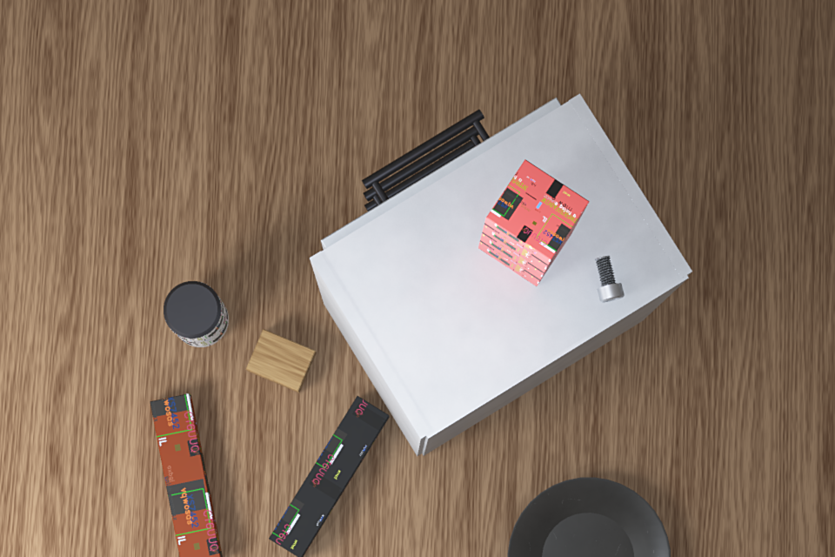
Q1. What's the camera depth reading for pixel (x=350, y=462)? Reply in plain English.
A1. The camera is 2.65 m from pixel (x=350, y=462).

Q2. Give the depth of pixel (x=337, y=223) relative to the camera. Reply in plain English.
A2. I'd estimate 2.72 m.

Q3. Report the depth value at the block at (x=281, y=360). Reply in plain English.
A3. Its depth is about 2.67 m.

